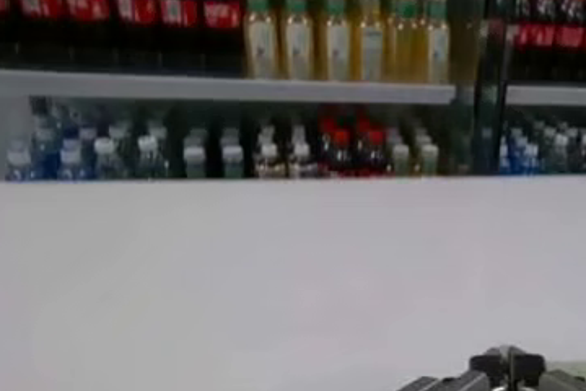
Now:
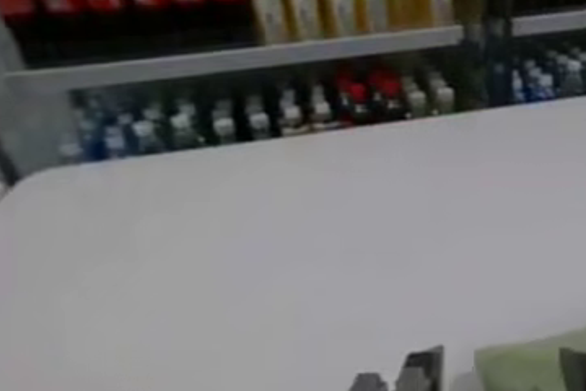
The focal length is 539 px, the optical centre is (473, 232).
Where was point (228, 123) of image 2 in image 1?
[199, 152]
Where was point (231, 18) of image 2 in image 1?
[220, 47]
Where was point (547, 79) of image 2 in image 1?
[533, 149]
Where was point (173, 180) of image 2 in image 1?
[120, 210]
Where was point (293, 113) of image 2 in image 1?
[270, 150]
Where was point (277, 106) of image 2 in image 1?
[254, 141]
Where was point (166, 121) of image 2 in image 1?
[132, 142]
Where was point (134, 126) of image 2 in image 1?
[95, 142]
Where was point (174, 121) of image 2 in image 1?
[141, 143]
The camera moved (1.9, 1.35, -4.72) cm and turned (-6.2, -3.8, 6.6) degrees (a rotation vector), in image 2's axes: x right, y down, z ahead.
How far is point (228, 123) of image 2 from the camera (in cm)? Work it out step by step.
In image 1: (199, 152)
Lens distortion: small
Corrected for the turn = (199, 152) rotated by (6.2, 3.8, -6.6) degrees = (227, 125)
Parallax in y = 125 - 123 = 2 px, too small to triangulate
Estimated depth ≈ 117.9 cm
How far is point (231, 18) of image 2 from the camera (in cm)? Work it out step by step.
In image 1: (220, 47)
Lens distortion: small
Corrected for the turn = (220, 47) rotated by (6.2, 3.8, -6.6) degrees = (230, 15)
Parallax in y = 15 - 18 = -3 px, too small to triangulate
Estimated depth ≈ 109.4 cm
